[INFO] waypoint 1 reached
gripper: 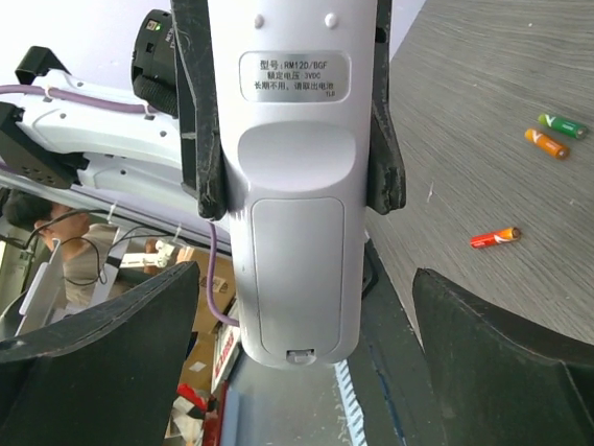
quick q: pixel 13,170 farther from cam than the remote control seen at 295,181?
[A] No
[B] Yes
[B] Yes
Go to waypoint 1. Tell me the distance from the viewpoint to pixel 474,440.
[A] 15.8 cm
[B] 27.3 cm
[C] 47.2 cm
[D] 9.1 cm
[D] 9.1 cm
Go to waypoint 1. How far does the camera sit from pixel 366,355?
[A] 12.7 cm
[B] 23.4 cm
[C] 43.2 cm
[C] 43.2 cm
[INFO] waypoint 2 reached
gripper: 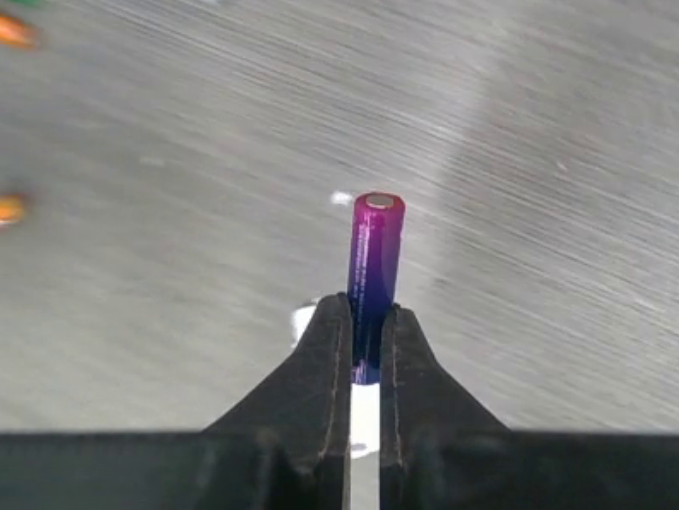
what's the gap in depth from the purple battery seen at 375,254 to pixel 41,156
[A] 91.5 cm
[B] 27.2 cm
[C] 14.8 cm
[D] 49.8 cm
[C] 14.8 cm
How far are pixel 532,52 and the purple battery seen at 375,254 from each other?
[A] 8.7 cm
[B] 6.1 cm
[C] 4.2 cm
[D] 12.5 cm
[D] 12.5 cm
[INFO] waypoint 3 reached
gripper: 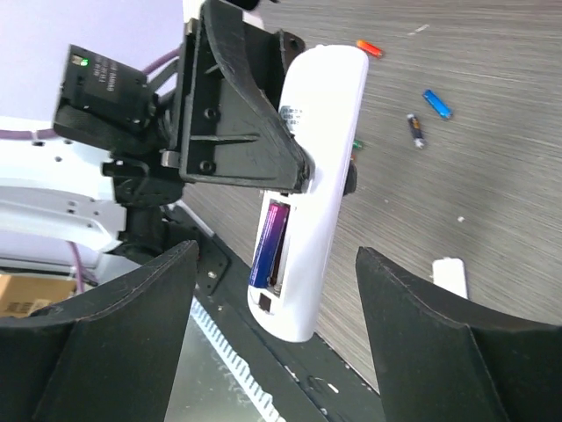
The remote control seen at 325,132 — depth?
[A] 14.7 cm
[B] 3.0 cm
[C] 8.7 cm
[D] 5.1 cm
[A] 14.7 cm
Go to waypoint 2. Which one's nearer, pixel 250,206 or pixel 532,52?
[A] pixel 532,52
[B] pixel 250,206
[A] pixel 532,52
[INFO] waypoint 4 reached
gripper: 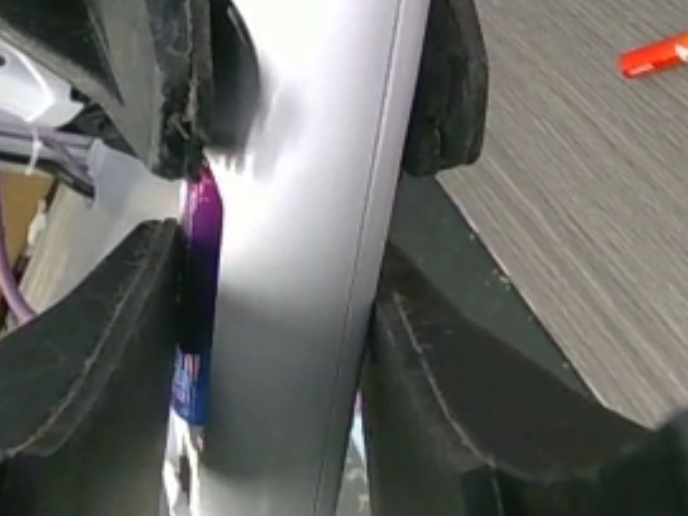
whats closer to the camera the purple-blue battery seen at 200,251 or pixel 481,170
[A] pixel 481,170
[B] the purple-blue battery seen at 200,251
[B] the purple-blue battery seen at 200,251
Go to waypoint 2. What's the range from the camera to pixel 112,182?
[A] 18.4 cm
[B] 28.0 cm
[B] 28.0 cm
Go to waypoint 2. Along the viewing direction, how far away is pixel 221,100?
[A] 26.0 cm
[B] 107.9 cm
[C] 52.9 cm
[A] 26.0 cm
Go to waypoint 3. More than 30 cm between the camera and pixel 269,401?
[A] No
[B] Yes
[B] Yes
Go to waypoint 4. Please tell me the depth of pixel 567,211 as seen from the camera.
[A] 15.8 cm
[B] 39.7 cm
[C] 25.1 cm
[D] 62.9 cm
[B] 39.7 cm
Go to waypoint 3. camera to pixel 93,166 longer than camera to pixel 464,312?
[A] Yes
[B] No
[A] Yes
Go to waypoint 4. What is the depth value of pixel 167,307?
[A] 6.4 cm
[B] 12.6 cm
[B] 12.6 cm
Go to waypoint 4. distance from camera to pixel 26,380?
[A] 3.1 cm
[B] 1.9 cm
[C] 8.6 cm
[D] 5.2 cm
[C] 8.6 cm
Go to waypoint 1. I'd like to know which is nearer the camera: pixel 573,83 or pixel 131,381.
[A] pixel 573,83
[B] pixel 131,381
[B] pixel 131,381
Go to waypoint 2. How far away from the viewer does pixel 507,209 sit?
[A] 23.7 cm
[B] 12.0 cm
[A] 23.7 cm
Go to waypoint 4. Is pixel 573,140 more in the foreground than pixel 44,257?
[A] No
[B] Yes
[B] Yes
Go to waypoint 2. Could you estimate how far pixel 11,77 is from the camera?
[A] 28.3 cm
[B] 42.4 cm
[A] 28.3 cm
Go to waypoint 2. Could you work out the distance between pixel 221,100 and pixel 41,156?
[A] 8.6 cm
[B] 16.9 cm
[A] 8.6 cm
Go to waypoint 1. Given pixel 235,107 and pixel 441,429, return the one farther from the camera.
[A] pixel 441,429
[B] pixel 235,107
[A] pixel 441,429
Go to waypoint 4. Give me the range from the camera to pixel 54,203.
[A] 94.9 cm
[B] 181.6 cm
[A] 94.9 cm
